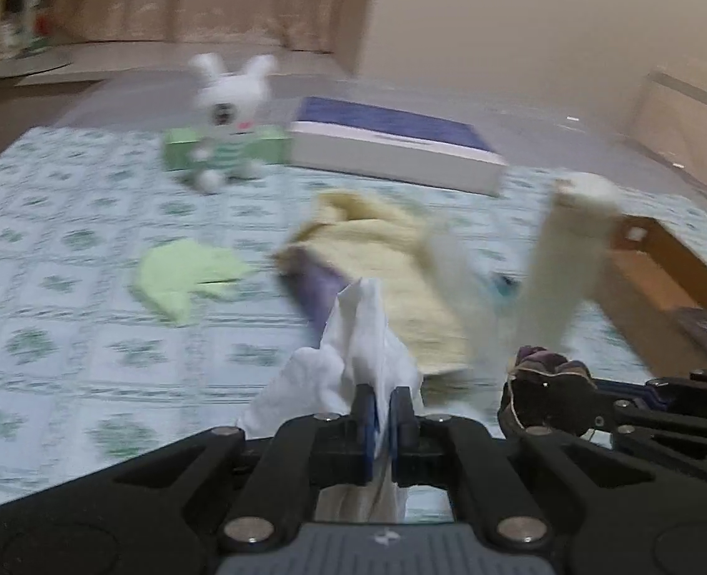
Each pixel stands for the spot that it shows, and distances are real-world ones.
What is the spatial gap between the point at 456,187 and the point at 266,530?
71.4 cm

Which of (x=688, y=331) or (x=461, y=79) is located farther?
(x=461, y=79)

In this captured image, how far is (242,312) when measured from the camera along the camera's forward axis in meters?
0.406

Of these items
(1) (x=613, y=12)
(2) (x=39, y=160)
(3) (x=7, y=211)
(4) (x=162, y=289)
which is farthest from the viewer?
(1) (x=613, y=12)

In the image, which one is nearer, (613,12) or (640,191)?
(640,191)

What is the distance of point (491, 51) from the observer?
4.631 ft

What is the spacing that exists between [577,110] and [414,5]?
0.779 meters

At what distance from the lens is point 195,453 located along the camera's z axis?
0.084 m

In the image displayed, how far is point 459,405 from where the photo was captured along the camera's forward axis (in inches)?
14.06

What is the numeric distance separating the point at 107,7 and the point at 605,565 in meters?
2.377

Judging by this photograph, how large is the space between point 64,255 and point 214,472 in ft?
1.478

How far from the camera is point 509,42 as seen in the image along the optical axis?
1.398 metres

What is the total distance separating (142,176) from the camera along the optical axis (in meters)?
0.596

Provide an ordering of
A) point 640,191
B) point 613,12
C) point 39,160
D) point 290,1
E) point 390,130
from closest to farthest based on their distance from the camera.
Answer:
point 39,160, point 390,130, point 640,191, point 613,12, point 290,1

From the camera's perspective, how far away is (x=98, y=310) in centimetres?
37.2

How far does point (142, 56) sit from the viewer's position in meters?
1.471

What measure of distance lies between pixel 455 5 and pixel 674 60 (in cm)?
97.6

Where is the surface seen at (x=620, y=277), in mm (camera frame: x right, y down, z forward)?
(299, -10, 465)

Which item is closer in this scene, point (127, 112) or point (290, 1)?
point (127, 112)

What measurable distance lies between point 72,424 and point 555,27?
1768mm

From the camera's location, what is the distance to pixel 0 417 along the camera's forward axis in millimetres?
257

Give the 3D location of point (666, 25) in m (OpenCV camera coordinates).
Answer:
(1.280, -1.096, 1.385)

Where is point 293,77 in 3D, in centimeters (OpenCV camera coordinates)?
(-18.3, -60.9, 125.7)
